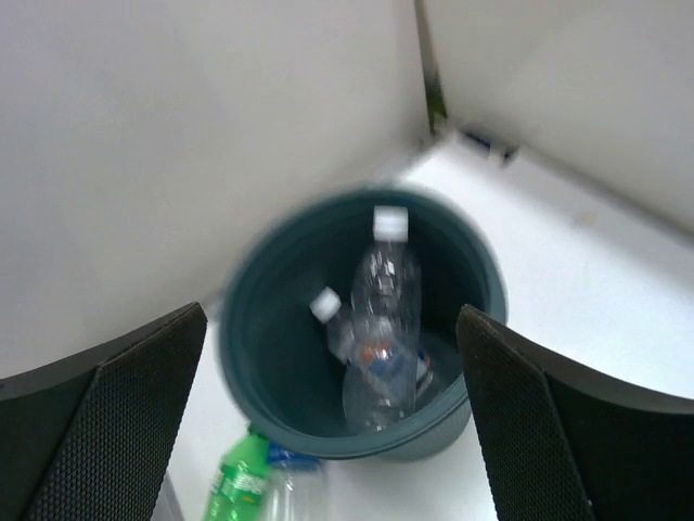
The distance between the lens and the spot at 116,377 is 9.5 centimeters.
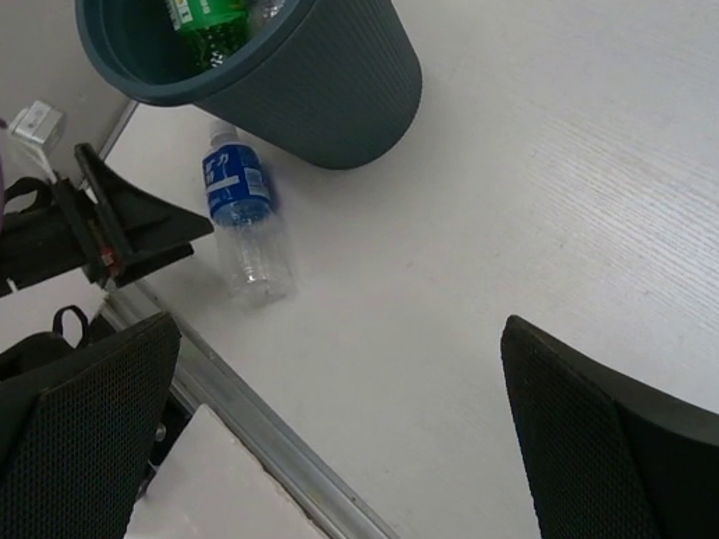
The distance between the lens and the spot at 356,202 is 56.3 centimeters.
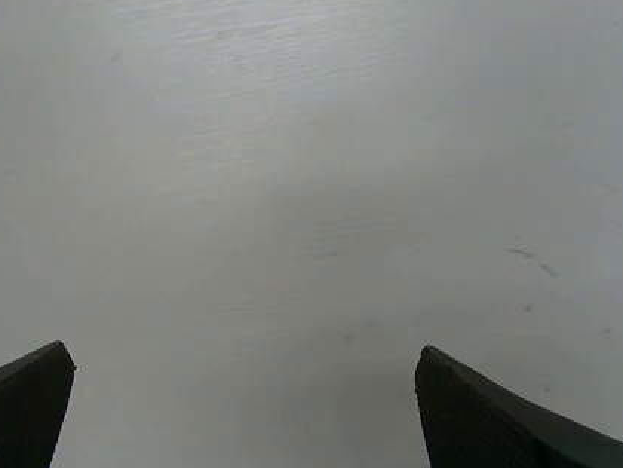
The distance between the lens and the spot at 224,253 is 37.4 centimeters.
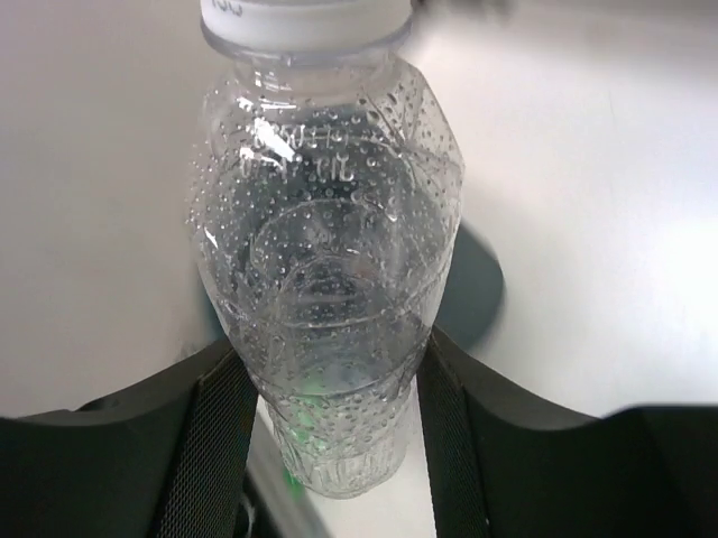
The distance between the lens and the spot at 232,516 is 11.0 centimeters.
